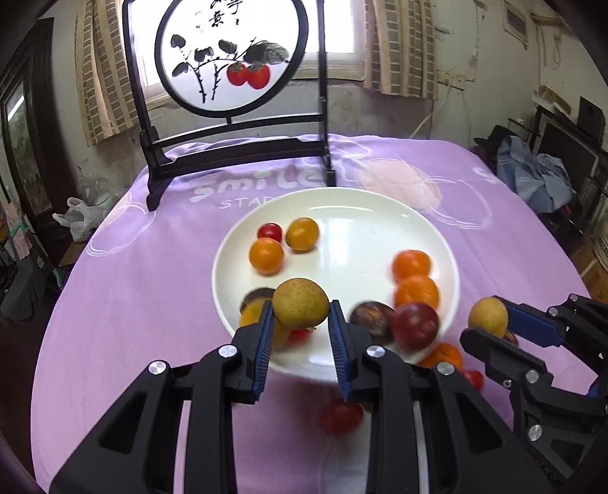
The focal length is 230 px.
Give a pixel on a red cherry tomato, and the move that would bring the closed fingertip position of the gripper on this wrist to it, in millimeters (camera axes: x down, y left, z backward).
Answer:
(270, 231), offset (-57, 34, -134)

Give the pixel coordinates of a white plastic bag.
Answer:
(78,219)

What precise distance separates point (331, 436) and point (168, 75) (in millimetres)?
580

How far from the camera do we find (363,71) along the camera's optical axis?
75.8 centimetres

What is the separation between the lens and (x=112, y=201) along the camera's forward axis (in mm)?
890

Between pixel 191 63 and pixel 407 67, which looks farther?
pixel 407 67

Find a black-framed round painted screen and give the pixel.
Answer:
(232, 53)

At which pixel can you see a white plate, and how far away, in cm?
(342, 213), 30.9 cm

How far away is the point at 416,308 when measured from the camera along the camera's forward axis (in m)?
0.148

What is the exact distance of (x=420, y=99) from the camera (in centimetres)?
83.3

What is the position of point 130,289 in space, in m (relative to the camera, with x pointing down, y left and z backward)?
(0.051, 0.220, -0.240)

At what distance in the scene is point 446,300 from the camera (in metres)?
0.188

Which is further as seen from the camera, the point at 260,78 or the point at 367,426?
the point at 260,78

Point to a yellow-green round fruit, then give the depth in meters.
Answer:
(300, 308), 0.106 meters

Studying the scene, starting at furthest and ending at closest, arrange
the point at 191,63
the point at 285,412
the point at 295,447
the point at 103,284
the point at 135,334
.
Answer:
the point at 191,63
the point at 103,284
the point at 135,334
the point at 285,412
the point at 295,447

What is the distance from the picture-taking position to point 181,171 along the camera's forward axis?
1.342ft

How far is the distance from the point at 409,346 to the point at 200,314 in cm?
19.9

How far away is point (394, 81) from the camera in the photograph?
632mm

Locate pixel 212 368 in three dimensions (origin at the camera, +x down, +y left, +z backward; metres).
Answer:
(0.040, 0.030, -0.068)

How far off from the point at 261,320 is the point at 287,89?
1.018 m

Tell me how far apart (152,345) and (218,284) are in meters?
0.102

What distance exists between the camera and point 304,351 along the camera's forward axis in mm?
189
